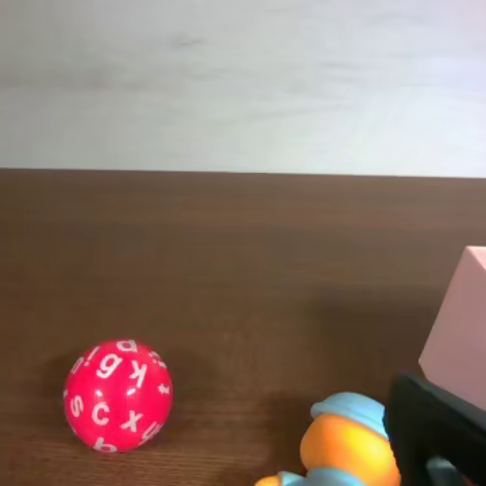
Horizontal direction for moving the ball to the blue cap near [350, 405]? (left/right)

Right.

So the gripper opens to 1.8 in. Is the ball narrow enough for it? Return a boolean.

False

